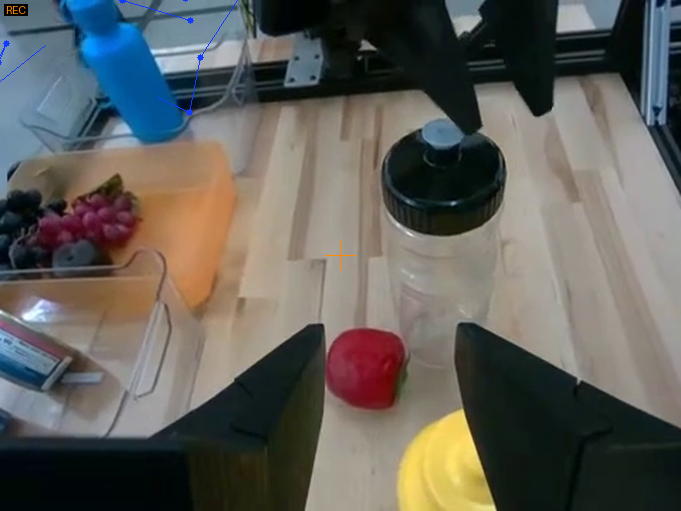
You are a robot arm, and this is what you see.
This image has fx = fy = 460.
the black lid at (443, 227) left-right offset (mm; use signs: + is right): 37
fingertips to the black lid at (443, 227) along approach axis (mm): 135
